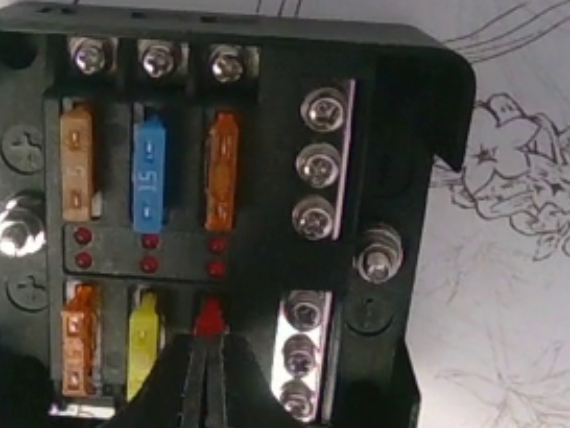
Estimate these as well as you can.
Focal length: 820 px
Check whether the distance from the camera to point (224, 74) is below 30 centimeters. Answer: Yes
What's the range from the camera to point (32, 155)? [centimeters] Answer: Around 15.4 centimeters.
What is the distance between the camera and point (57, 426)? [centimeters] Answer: 16.4 centimeters or so.
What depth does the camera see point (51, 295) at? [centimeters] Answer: It's roughly 15.7 centimeters from the lens.
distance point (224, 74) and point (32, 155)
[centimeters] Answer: Around 4.2 centimeters.
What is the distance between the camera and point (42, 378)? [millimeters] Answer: 166 millimeters.
